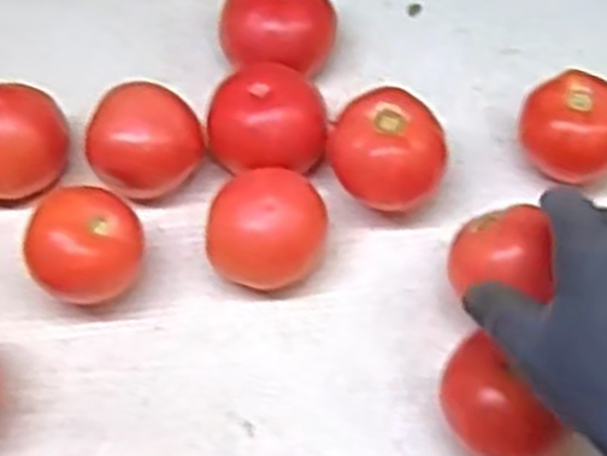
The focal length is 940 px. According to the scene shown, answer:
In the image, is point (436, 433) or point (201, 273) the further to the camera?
point (201, 273)

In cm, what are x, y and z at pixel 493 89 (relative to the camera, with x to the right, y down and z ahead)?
(12.4, -9.0, 60.4)

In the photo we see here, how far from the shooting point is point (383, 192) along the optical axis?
526mm

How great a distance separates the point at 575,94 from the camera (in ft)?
1.75

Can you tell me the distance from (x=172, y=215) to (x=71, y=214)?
0.07 meters

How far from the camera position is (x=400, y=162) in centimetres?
51.7

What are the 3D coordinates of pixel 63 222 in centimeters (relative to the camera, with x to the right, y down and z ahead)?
(-12.2, -0.4, 50.7)

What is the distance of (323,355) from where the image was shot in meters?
0.51

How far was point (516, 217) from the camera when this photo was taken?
0.49 m

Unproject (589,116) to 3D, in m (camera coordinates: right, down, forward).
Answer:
(0.165, -0.064, 0.525)

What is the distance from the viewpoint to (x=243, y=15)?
0.59 m

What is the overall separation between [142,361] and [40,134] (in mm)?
142

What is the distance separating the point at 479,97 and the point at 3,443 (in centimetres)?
34.0

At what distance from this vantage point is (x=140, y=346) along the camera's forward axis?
1.734ft

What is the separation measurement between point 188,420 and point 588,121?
0.897 feet

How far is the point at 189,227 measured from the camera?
567 mm

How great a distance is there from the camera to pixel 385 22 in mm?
640

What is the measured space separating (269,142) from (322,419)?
15.5cm

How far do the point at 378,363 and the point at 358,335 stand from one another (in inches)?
0.76
